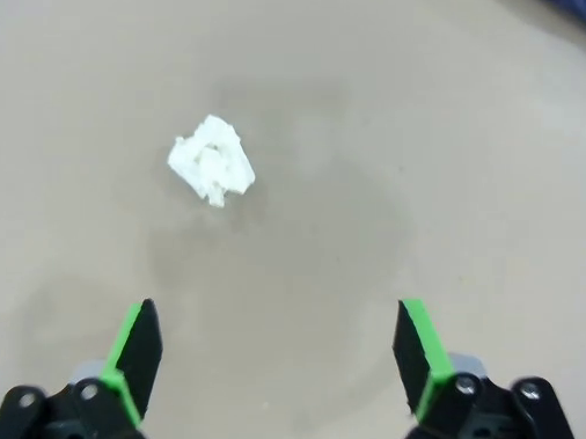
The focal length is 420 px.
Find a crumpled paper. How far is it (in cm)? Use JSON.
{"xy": [212, 161], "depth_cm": 24.5}
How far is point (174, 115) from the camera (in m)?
0.253
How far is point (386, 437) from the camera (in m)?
0.277
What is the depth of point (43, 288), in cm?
25.5
